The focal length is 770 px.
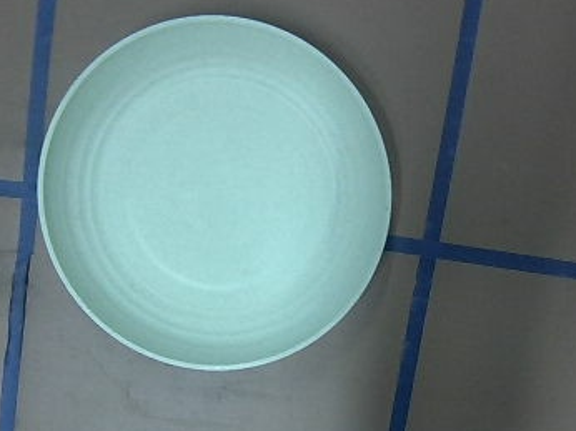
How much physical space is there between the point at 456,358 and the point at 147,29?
26.3 centimetres

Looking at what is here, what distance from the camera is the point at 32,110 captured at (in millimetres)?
469

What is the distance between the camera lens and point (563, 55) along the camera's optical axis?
1.470ft

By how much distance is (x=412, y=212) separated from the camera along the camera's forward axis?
0.46 meters

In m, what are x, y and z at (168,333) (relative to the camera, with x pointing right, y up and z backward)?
(-0.072, -0.071, -0.463)

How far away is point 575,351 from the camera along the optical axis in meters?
0.46

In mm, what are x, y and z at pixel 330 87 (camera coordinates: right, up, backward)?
(24, 72, -443)

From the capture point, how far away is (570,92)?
1.474ft

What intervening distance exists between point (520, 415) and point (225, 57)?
0.28 metres

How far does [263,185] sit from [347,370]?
12.4cm

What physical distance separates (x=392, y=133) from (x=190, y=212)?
0.13 m

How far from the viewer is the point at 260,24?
0.43 m

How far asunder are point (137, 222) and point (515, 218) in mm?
226

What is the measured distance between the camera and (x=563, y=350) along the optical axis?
18.10 inches

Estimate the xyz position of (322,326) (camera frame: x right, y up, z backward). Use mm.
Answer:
(20, -65, -443)

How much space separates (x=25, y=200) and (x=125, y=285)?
0.08 m

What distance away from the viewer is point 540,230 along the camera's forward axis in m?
0.46

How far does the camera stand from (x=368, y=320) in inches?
18.34
